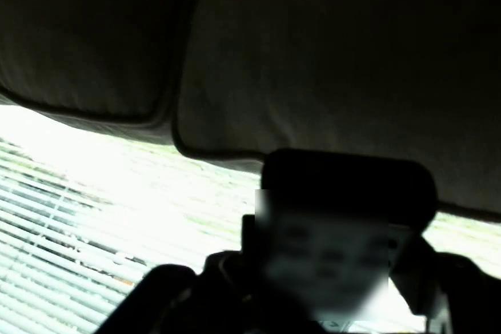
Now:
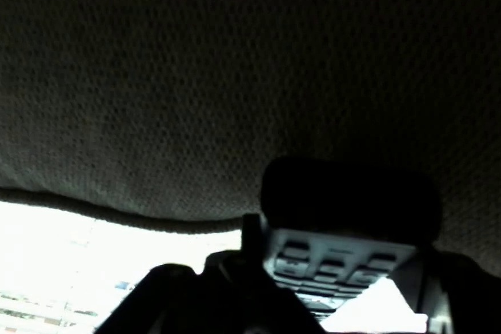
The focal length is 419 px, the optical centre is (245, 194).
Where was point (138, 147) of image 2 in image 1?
[499, 154]
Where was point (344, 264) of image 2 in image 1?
moved
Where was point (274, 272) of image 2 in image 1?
moved
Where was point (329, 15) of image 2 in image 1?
out of view
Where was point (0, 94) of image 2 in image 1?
[400, 114]
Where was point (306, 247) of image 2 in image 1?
moved
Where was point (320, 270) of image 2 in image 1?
moved
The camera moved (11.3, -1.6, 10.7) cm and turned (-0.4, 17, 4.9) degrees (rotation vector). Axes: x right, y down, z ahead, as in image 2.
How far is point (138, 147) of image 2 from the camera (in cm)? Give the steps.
Same point in image 1: (499, 154)
Lens distortion: small
Corrected for the turn = (499, 154) rotated by (0.4, -17, -4.9) degrees = (348, 142)
Disparity in x = 348 - 138 = 210 px
Pixels from centre = 348 - 245 = 103 px
Depth = (focal length * move right - pixels from centre * move ahead) / disparity = (419 * 11.3 - 103 * 10.7) / 210 = (4734.7 - 1102.1) / 210 = 3632.6 / 210 = 17.3 cm
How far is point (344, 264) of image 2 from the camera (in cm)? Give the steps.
Same point in image 1: it moved, so can't triangulate
Depth by eye ≈ 13.3 cm
